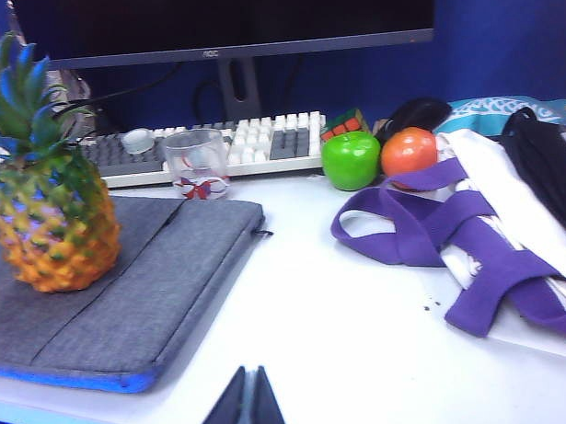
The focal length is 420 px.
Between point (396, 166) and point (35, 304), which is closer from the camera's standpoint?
point (35, 304)

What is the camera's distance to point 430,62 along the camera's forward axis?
671mm

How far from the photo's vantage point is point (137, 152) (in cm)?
66.8

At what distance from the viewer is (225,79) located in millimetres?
723

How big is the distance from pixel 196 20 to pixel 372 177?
33.1cm

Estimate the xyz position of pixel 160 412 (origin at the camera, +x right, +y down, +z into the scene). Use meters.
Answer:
(-0.083, 0.136, 0.287)

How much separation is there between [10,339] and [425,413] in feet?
1.03

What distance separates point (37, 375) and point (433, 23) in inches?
22.04

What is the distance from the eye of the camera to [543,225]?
35.3 centimetres

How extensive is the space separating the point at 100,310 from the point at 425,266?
0.29 m

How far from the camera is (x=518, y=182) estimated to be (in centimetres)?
41.4

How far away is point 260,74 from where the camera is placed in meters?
0.73

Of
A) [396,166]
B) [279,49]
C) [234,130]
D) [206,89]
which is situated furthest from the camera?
[206,89]

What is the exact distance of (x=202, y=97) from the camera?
80.1 centimetres

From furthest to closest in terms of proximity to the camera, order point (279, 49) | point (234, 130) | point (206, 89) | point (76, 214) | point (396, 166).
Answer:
point (206, 89) → point (234, 130) → point (279, 49) → point (396, 166) → point (76, 214)

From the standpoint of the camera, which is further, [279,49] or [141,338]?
[279,49]

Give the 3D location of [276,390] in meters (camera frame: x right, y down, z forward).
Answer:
(-0.004, 0.124, 0.292)

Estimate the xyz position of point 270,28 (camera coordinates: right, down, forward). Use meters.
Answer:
(-0.018, -0.251, 0.576)

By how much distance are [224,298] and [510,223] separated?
255 millimetres

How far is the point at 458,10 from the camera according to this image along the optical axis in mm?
628

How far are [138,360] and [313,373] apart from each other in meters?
0.12

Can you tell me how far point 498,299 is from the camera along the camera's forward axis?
29.6 cm

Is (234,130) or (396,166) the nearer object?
(396,166)
